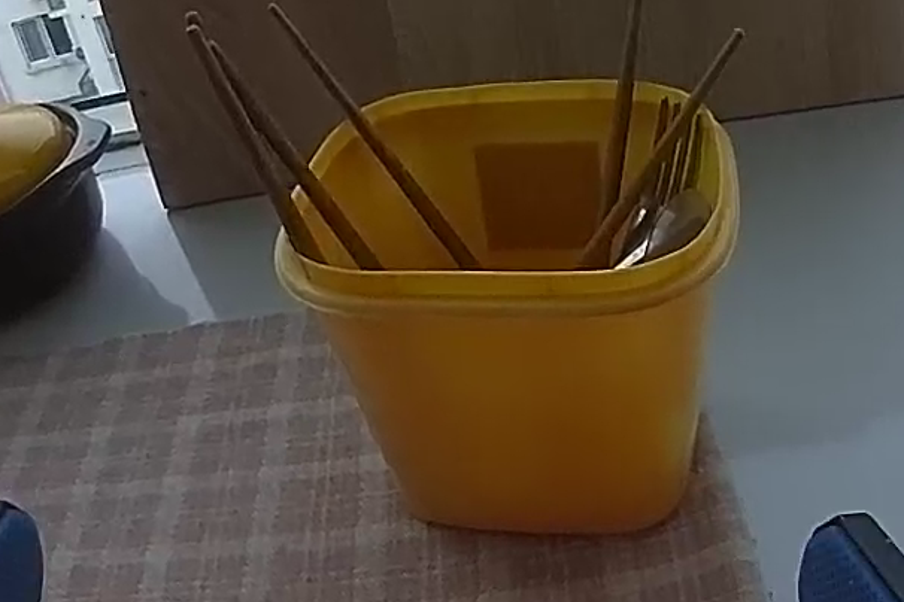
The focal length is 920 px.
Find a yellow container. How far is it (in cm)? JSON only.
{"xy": [534, 391], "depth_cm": 28.1}
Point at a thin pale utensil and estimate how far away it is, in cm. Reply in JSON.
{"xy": [402, 163], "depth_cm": 36.0}
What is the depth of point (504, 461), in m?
0.31
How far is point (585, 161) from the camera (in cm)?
35.1
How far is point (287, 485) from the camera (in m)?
0.39
